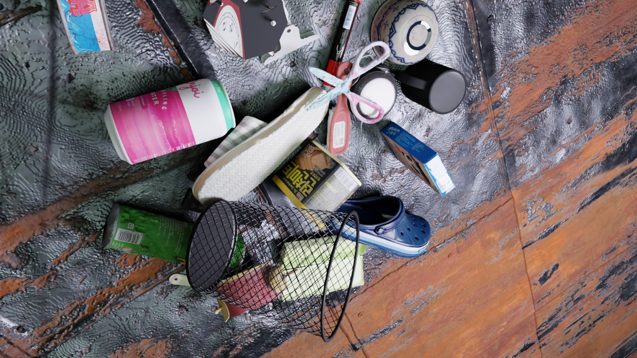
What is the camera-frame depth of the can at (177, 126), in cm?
65.6
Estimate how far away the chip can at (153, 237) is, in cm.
75.3
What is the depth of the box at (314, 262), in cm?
92.3
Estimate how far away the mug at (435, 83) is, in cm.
80.2
